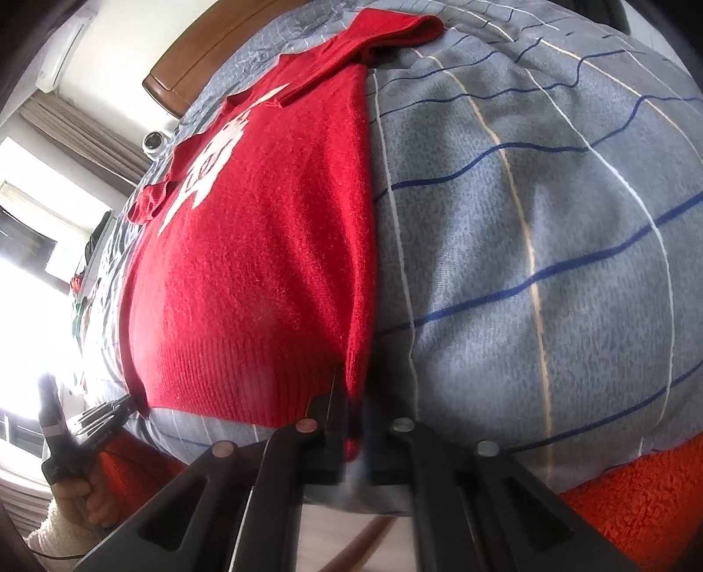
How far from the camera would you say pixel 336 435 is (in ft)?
0.24

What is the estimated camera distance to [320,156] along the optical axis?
12.4 centimetres

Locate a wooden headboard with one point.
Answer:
(176, 88)

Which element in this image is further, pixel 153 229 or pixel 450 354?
pixel 153 229

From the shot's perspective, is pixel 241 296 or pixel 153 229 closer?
pixel 241 296

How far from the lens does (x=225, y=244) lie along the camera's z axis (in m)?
0.14

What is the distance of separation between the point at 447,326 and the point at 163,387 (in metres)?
0.18

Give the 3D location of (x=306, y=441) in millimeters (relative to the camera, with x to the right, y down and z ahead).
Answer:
(-14, 40, 70)

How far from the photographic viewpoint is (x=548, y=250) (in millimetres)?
64

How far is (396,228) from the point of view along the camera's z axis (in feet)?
0.31

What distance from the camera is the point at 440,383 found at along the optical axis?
0.272 ft

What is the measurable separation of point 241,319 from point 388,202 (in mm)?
82

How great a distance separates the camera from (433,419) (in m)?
0.08

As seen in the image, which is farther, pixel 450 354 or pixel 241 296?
pixel 241 296

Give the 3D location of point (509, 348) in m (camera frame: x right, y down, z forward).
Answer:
(0.045, 0.014, 0.069)

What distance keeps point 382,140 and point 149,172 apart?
1282 millimetres

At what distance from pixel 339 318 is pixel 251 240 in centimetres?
6.4

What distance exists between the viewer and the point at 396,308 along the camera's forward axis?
0.304 feet
